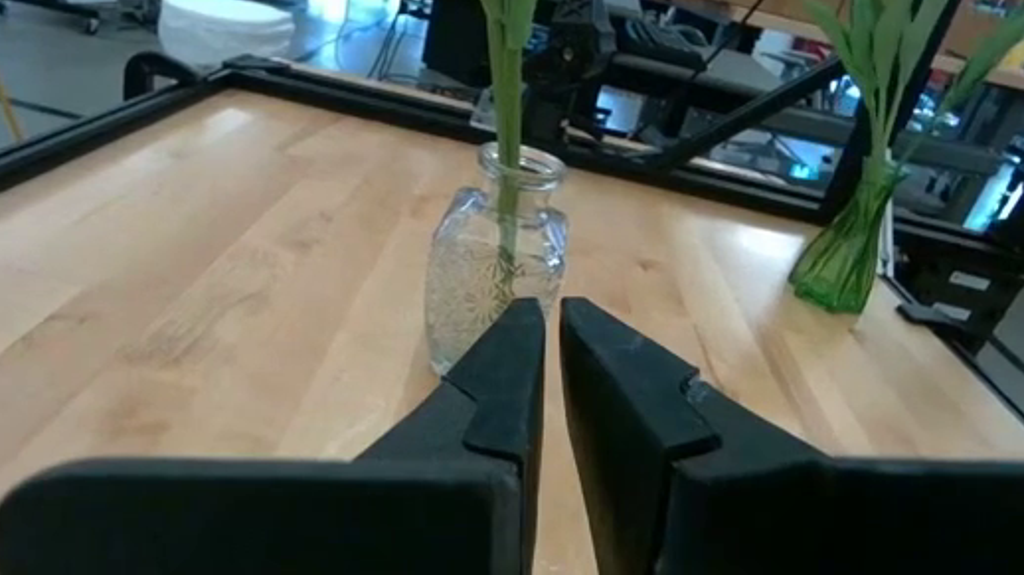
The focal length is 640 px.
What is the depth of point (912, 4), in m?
0.511
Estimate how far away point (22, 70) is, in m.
3.127
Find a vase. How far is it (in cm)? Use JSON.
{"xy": [497, 251], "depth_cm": 31.8}
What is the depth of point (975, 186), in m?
2.565
